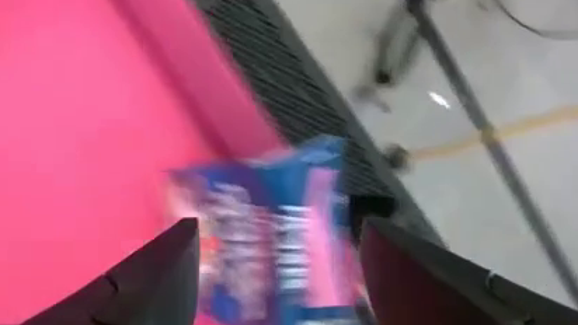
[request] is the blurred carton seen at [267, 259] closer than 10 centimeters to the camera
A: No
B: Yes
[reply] A
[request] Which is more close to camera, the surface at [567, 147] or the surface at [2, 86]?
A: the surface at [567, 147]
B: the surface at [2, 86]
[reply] B
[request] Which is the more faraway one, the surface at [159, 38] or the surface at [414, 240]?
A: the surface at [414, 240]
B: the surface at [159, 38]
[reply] B
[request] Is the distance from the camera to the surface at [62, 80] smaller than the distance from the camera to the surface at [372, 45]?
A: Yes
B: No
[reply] A
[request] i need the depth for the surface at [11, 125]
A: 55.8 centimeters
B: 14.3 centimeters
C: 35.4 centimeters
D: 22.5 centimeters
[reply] D
